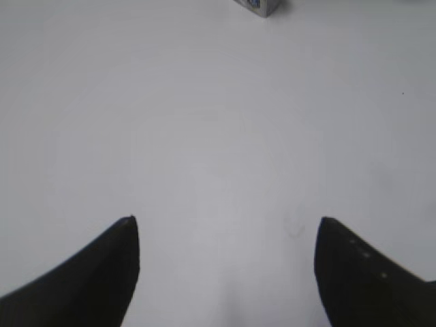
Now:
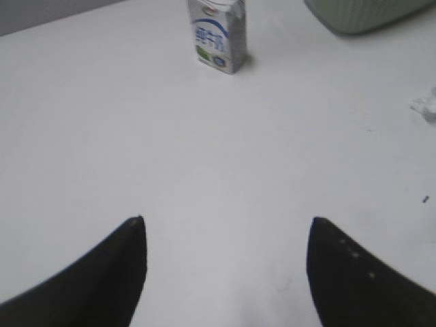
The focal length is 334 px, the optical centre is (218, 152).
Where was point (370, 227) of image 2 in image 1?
[385, 185]
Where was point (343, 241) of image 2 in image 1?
on the gripper
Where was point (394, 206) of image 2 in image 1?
[412, 168]
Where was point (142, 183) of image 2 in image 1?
[162, 119]
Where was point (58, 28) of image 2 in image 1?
out of view
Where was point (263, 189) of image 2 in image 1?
[282, 138]
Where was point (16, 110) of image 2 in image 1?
[42, 36]
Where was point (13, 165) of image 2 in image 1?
[36, 88]
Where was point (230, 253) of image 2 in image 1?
[242, 194]
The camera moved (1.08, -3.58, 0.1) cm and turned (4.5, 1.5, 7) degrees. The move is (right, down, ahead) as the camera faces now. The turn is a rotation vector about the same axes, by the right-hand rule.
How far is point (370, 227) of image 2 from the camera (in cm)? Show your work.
Same point in image 1: (385, 185)
Lens distortion: small
With the camera's turn undone = (385, 185) rotated by (-4.5, -1.5, -7) degrees = (380, 191)
Shift in y = 191 − 227 = -36 px
Pixels from centre = 191 − 152 = 39 px
Depth = (focal length × move down − pixels from centre × move ahead) / shift = (334 × (-3.58) − 39 × 0.1) / (-36) = (-1195.72 − 3.9) / (-36) = -1199.62 / (-36) = 33.3 cm
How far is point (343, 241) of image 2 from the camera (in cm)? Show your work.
Same point in image 1: it moves with the camera, so can't triangulate
Depth by eye ≈ 9.8 cm
